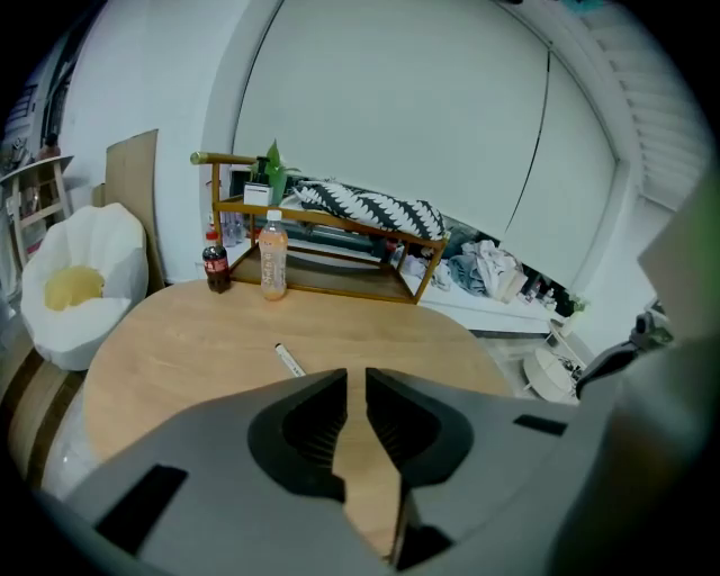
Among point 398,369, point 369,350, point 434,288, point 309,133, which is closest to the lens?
point 398,369

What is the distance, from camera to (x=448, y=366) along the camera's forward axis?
37.4 centimetres

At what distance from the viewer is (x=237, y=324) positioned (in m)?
0.325

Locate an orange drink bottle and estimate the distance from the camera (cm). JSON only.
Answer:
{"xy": [271, 258], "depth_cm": 35.4}

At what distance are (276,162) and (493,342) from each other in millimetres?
1909

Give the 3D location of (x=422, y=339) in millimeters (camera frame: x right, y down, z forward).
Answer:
(167, 137, 438)

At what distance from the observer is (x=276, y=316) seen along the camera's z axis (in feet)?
1.241

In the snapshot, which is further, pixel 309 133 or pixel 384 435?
pixel 309 133

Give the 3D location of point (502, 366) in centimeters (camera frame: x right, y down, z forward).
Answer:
(113.8, 62.5, 106.7)

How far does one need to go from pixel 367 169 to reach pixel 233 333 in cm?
87.9

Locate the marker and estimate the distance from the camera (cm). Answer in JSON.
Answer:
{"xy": [290, 361], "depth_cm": 28.3}

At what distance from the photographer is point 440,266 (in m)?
0.941

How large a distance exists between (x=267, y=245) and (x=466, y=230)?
1.419 meters

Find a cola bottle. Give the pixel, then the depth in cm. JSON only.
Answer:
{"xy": [214, 264], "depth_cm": 33.5}

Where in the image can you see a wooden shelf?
(339, 253)

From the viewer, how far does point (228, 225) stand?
699 millimetres

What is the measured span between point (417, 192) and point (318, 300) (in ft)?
2.579

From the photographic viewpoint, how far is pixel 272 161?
0.382 metres

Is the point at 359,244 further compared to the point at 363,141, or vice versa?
the point at 359,244

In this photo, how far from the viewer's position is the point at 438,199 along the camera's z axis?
849 mm

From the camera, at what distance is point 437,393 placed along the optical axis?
0.215 feet
